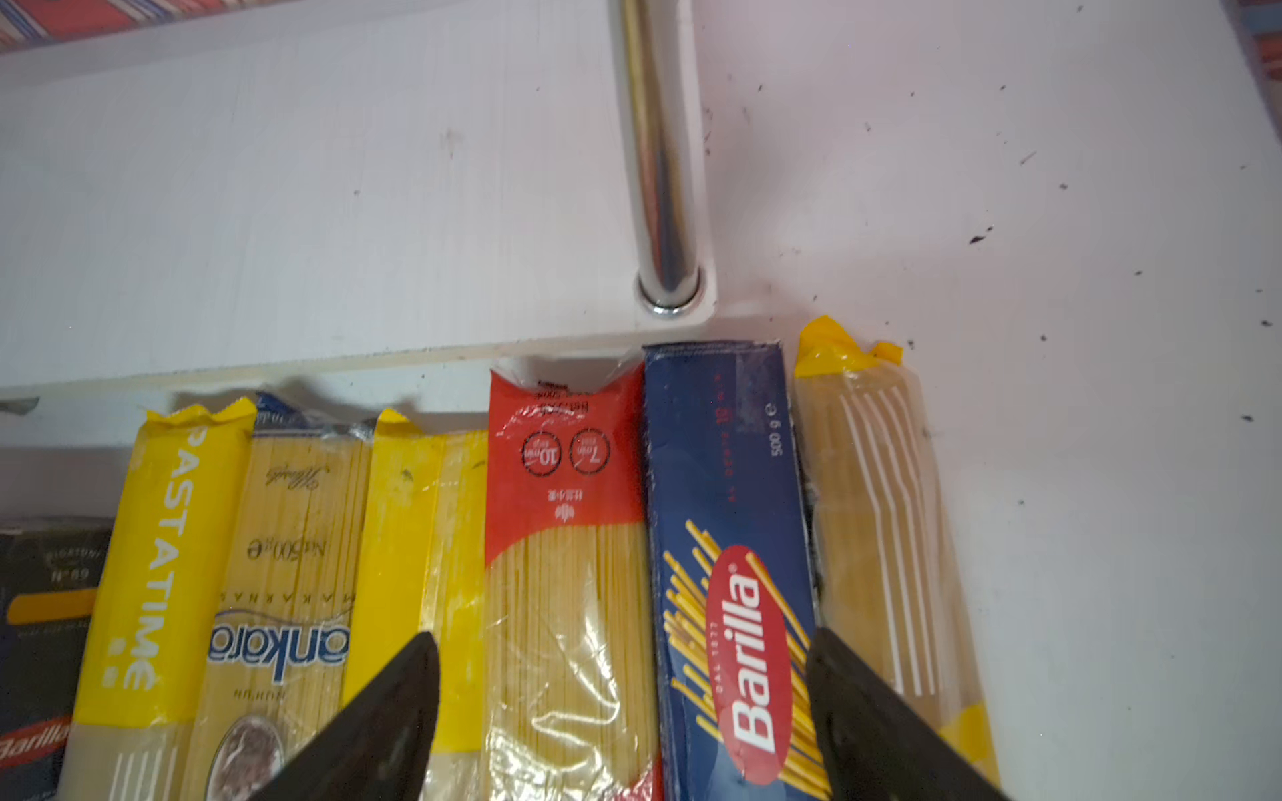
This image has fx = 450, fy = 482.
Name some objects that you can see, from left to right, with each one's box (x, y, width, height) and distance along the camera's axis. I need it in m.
1. white shelf board: [0, 0, 716, 396]; 0.239 m
2. yellow pasta package: [59, 399, 196, 402]; 0.228 m
3. yellow pasta package: [182, 396, 187, 405]; 0.229 m
4. yellow pasta package: [343, 410, 144, 391]; 0.228 m
5. red spaghetti package: [485, 368, 176, 433]; 0.204 m
6. metal pole: [616, 0, 86, 315]; 0.178 m
7. black Barilla pasta box: [645, 342, 186, 459]; 0.195 m
8. yellow pasta package: [795, 317, 204, 467]; 0.180 m

